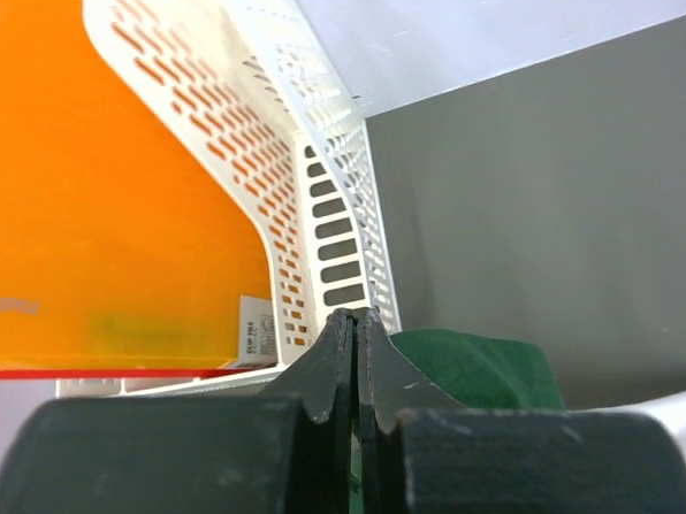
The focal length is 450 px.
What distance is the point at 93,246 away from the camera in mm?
276

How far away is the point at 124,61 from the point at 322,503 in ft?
0.916

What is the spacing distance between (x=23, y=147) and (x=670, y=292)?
0.459 m

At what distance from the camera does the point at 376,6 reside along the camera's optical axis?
1.151ft

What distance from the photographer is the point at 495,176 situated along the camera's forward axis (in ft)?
1.389

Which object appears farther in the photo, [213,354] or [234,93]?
[234,93]

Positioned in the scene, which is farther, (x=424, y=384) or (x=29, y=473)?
(x=424, y=384)

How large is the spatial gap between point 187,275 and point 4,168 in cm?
13.0

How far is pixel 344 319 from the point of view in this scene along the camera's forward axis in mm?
131

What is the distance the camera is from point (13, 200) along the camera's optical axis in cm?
24.2

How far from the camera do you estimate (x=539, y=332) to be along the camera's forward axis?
37.8 centimetres

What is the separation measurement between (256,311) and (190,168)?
0.128m

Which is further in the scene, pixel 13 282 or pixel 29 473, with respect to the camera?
pixel 13 282

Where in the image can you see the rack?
(325, 192)

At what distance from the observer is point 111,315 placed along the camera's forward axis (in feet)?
0.930

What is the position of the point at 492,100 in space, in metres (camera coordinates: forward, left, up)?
(0.442, -0.148, 0.155)

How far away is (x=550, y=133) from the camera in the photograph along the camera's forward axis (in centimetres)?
41.4

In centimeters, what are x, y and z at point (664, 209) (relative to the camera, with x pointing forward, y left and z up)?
(36.6, -26.9, 3.9)
